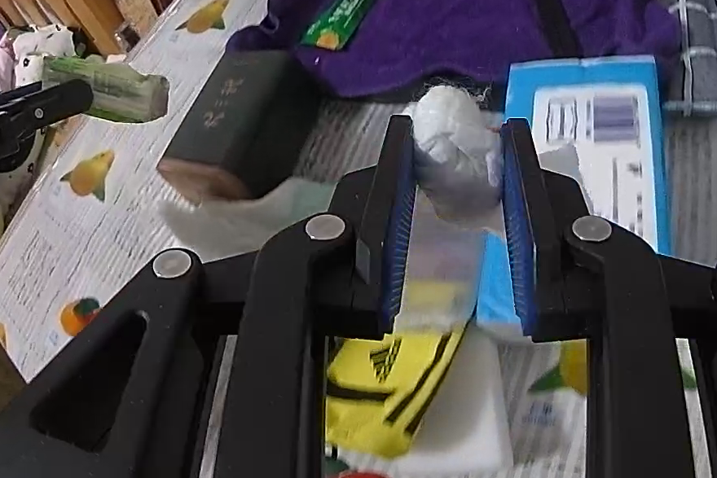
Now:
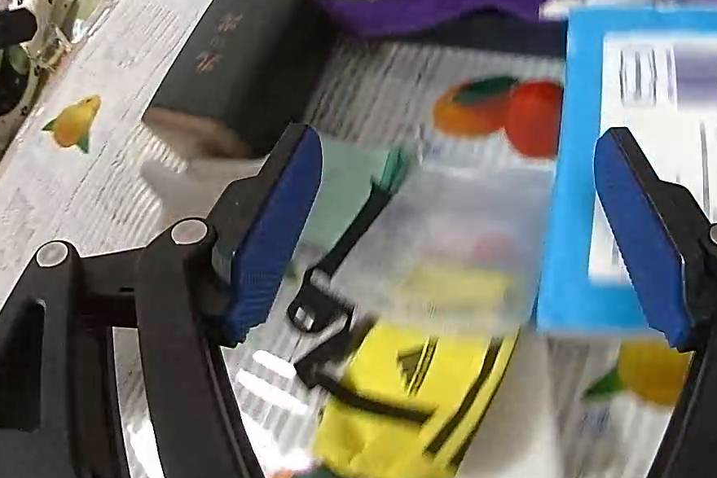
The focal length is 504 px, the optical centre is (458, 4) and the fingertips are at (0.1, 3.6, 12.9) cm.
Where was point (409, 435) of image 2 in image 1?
[374, 409]
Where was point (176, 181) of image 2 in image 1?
[189, 219]
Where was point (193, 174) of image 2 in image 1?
[205, 213]
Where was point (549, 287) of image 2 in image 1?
[486, 290]
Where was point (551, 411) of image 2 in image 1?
[499, 400]
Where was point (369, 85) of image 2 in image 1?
[350, 138]
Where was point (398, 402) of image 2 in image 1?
[369, 388]
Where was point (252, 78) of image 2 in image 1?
[252, 133]
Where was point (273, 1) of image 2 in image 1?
[268, 68]
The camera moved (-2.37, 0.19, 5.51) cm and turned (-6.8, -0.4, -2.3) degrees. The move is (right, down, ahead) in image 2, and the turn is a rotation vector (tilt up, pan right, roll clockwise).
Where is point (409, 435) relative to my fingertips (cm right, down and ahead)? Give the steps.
In image 1: (374, 409)
Lens distortion: large, but it has little effect on this depth
Corrected for the turn = (374, 409) rotated by (6.8, 0.4, 2.3) degrees = (371, 315)
Disparity in y = 315 − 435 = -120 px
Pixels from centre = 315 − 4 = 311 px
Depth = (focal length × move down − pixels from centre × move ahead) / disparity = (504 × 0.19 − 311 × 5.51) / (-120) = (95.76 − 1713.61) / (-120) = -1617.85 / (-120) = 13.5 cm
Right of the camera ≈ -1.8 cm
Down from the camera ≈ 16.0 cm
From the fingertips = (right, down, depth) − fingertips = (-1.8, 16.0, 13.5) − (0.1, 3.6, 12.9) = (-1.9, 12.4, 0.6) cm
Between the fingers? no
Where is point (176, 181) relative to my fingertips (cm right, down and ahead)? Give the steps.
In image 1: (189, 219)
Lens distortion: too large to triangulate
Depth ≈ 24.0 cm
Right of the camera ≈ -16.0 cm
Down from the camera ≈ 10.0 cm
From the fingertips = (right, down, depth) − fingertips = (-16.0, 10.0, 24.0) − (0.1, 3.6, 12.9) = (-16.1, 6.4, 11.1) cm
Between the fingers? no
